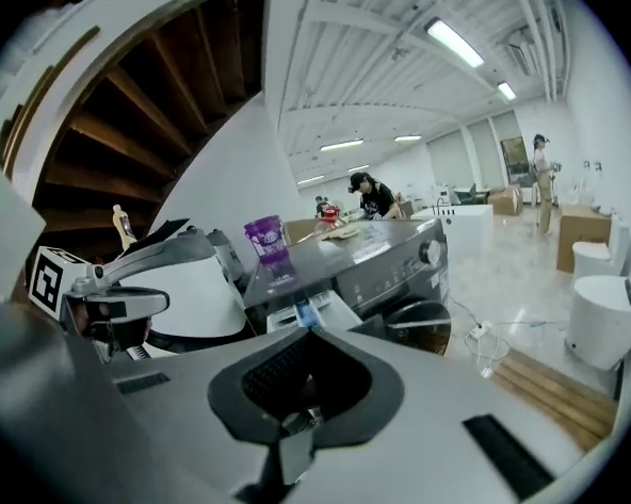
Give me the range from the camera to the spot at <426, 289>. Approximately 41.6 cm.
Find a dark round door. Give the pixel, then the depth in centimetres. <418, 322>, 36.8 cm
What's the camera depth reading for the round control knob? Approximately 39.3 cm.
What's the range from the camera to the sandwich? Not in frame.
